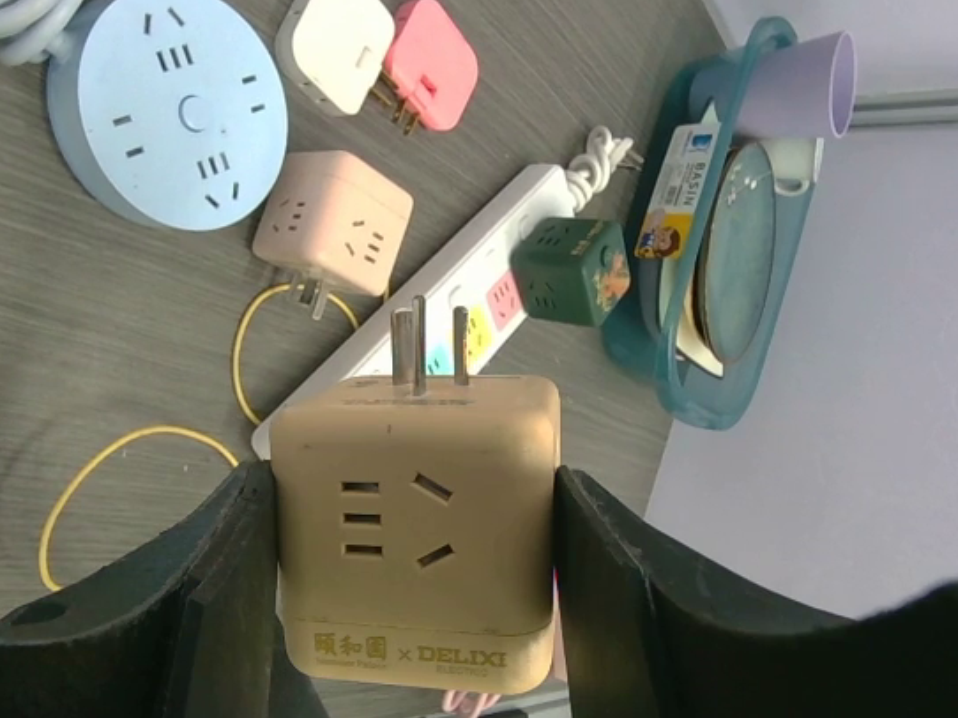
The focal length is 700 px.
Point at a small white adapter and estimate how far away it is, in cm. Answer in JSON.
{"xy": [338, 29], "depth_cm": 35.9}
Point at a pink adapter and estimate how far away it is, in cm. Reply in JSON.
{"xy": [432, 61], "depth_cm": 41.0}
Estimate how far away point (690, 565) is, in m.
0.091
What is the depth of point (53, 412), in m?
0.310
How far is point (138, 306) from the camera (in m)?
0.329
